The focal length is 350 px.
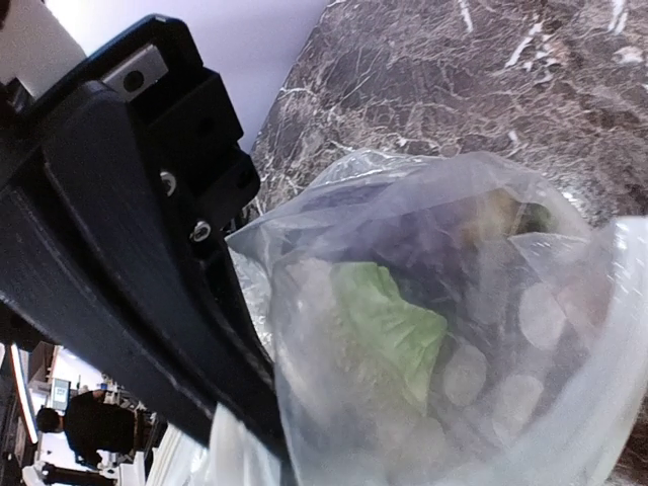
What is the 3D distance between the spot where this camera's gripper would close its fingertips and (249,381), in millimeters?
54

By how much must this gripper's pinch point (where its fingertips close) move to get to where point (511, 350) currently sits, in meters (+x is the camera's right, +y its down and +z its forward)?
(0.087, -0.005, 0.038)

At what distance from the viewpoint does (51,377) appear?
2.37m

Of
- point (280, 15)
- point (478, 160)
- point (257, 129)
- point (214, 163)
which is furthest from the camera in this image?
point (257, 129)

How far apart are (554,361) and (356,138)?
0.24 m

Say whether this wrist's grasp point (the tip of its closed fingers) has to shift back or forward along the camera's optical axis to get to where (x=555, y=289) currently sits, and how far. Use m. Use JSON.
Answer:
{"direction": "forward", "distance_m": 0.031}

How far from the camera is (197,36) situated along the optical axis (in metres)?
0.48

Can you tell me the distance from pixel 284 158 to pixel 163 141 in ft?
1.18

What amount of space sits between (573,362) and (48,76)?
0.20 m

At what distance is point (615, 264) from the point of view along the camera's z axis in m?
0.10

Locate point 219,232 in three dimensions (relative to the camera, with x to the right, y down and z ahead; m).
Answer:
(-0.027, -0.003, 0.095)

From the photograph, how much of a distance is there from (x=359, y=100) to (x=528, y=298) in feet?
0.81

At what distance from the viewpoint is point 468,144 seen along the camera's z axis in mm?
192

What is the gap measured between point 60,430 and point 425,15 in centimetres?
318.5

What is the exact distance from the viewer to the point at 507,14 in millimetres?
175

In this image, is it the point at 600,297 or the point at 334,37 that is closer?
the point at 600,297

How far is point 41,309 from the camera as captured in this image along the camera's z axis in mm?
45

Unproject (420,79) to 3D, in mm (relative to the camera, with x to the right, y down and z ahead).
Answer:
(83, -128, 242)

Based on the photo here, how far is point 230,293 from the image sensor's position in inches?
3.40

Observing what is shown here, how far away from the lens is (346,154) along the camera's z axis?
308mm

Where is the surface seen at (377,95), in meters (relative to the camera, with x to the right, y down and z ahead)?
(0.056, -0.133, 0.289)

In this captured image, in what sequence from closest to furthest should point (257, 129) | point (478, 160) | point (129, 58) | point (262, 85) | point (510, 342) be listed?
point (129, 58) → point (510, 342) → point (478, 160) → point (262, 85) → point (257, 129)

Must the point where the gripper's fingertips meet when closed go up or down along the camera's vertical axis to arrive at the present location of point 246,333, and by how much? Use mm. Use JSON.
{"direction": "up", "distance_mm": 31}

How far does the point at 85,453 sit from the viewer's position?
1872 millimetres

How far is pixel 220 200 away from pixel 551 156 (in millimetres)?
156

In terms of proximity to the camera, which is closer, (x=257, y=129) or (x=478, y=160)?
(x=478, y=160)
